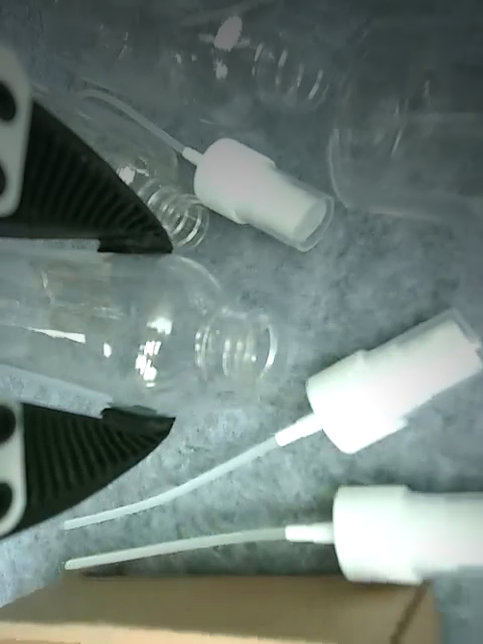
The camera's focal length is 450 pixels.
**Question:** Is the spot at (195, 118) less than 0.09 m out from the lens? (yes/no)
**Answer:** no

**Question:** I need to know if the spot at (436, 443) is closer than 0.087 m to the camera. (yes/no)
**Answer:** no

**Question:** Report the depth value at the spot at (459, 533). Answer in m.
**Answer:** 0.097 m

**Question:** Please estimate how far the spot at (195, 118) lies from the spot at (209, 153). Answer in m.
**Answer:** 0.039 m

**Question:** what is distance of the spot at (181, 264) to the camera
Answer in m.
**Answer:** 0.157 m

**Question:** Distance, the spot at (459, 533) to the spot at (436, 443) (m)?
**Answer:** 0.023 m

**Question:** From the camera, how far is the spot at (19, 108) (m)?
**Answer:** 0.070 m

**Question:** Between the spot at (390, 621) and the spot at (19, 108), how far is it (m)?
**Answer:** 0.119 m

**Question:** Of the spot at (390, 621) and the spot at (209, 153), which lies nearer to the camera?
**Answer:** the spot at (390, 621)

